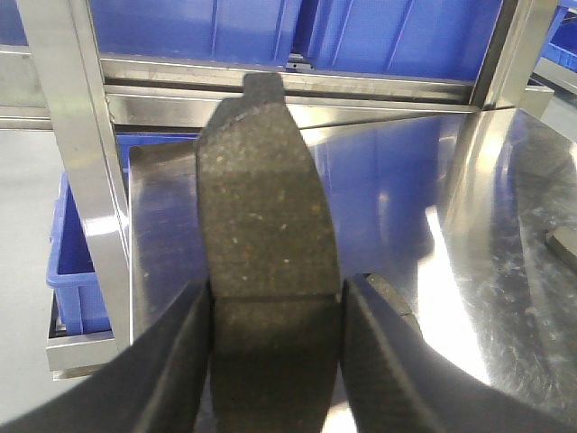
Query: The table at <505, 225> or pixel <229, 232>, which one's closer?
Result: Pixel <229, 232>
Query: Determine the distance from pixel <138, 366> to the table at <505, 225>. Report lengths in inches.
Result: About 18.9 inches
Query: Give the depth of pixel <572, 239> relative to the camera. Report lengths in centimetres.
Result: About 44.4 centimetres
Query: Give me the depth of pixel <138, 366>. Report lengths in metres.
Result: About 0.076 metres
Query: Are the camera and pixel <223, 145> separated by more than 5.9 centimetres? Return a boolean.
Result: True
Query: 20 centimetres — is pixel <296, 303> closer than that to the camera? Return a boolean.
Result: True
